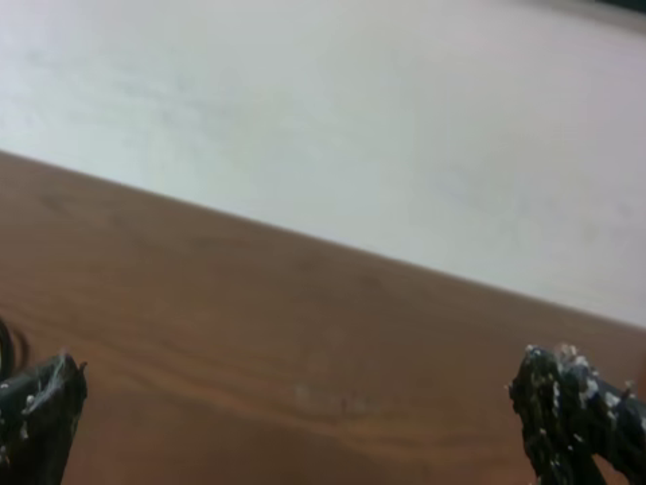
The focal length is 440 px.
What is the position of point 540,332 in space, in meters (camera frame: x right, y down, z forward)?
(0.279, 0.115, 0.584)

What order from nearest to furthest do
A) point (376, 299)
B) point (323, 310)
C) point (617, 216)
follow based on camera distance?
point (323, 310), point (376, 299), point (617, 216)

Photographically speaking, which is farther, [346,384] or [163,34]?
[163,34]

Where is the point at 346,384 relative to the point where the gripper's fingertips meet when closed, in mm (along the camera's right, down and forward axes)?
(28, 92, 298)

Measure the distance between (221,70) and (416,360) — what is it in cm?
42.5

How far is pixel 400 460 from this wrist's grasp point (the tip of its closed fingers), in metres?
0.28

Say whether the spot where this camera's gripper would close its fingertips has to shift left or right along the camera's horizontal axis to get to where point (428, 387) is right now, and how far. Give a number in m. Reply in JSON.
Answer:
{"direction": "right", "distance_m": 0.107}

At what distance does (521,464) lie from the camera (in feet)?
1.22

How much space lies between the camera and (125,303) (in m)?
0.40

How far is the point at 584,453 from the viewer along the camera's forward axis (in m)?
0.08

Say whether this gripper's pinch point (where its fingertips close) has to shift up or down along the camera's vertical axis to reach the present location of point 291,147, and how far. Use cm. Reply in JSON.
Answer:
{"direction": "up", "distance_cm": 16.4}

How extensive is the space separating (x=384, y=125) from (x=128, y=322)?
1.292 feet

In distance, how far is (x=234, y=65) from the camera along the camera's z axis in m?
0.55

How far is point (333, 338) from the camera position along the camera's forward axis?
44.7 cm

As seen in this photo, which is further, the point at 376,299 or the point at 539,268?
the point at 539,268

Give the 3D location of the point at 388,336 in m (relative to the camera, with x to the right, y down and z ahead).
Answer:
(0.069, 0.101, 0.478)

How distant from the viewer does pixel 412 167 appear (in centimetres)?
60.1

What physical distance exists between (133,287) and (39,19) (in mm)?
399

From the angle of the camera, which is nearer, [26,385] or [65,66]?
[26,385]

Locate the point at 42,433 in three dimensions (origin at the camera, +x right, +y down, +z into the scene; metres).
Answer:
(-0.053, 0.036, 0.078)

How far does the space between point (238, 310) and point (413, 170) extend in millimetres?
312

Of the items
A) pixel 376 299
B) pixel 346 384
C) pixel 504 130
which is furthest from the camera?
pixel 504 130

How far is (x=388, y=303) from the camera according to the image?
0.54 m

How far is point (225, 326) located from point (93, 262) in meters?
0.16

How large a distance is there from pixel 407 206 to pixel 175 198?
1.101 ft

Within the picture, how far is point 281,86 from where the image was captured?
1.848ft

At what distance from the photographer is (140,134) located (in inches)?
23.41
